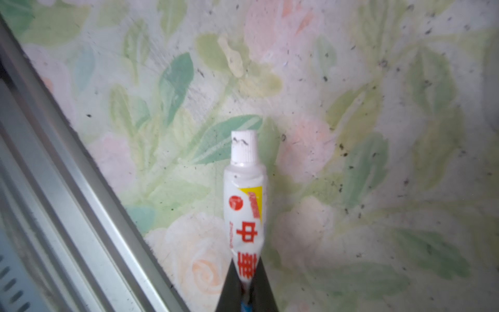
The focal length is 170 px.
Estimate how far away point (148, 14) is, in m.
0.121
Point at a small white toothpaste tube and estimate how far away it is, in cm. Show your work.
Position in the image: (245, 174)
Edges: (223, 211), (266, 211)
Span in the image = 266 − 223 = 43 px
Real span ≈ 1.8 cm
Distance = focal length × real span / span in the image = 170 × 1.8 / 43 = 7.1 cm
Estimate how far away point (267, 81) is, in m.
0.111
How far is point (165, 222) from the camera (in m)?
0.126
